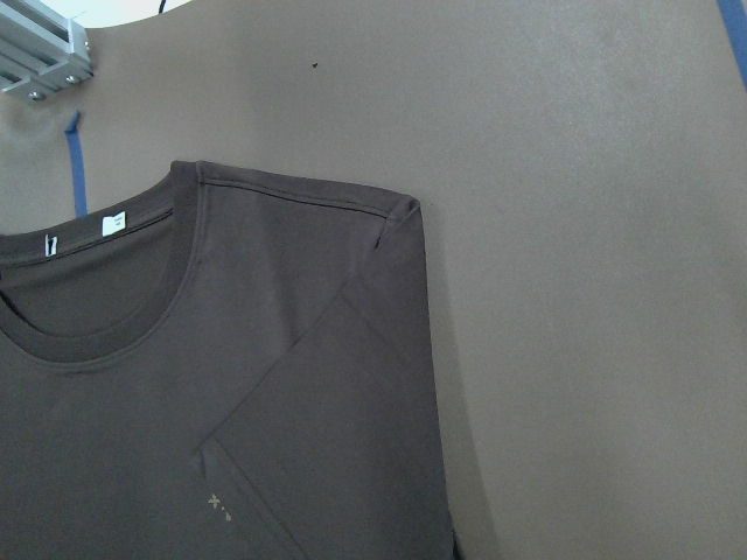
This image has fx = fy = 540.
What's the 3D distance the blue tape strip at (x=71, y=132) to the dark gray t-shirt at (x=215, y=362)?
8.0 inches
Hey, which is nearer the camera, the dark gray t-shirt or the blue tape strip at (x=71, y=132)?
The dark gray t-shirt
